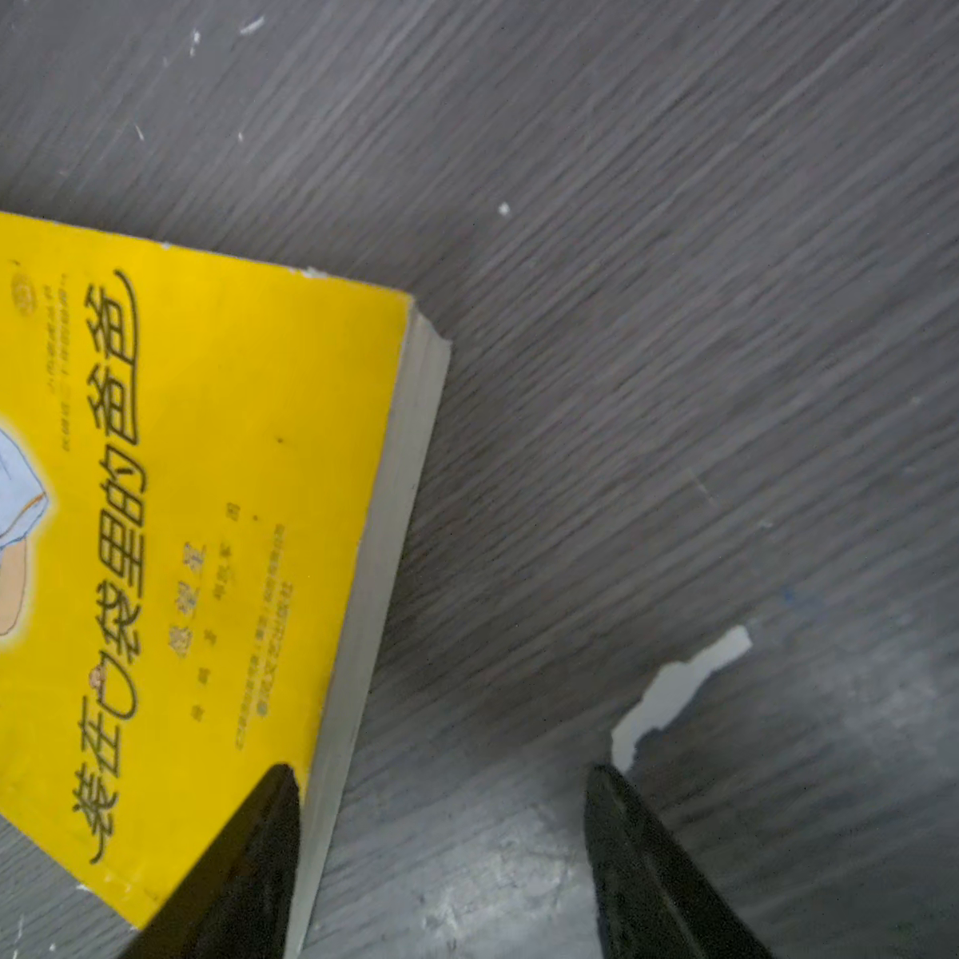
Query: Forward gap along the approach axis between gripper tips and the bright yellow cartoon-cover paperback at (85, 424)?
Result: 5.8 cm.
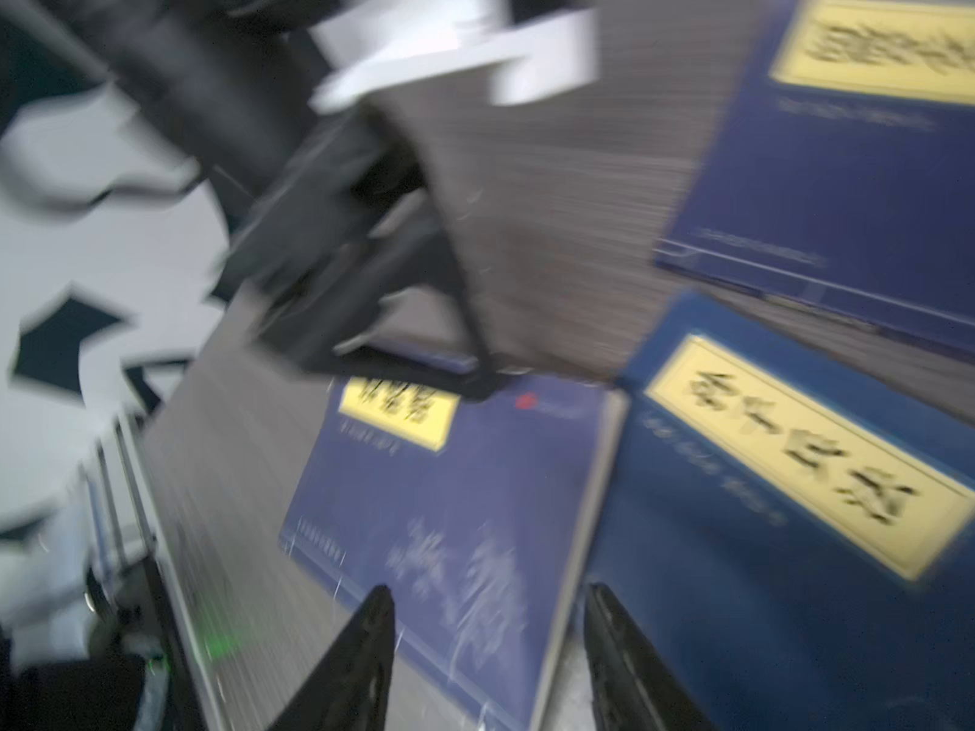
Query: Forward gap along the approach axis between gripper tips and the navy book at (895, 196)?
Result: 10.5 cm.
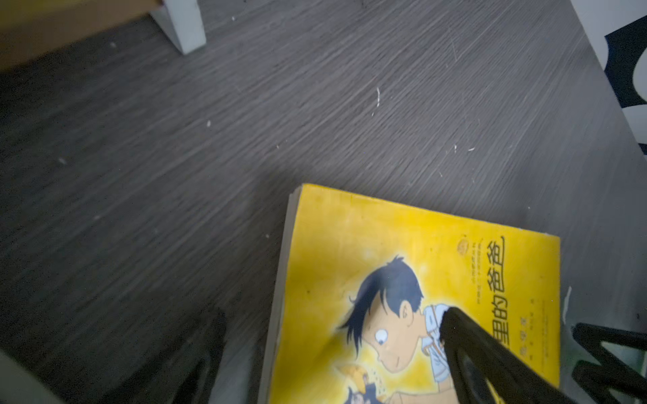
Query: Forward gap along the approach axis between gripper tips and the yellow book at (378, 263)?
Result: 2.6 cm.
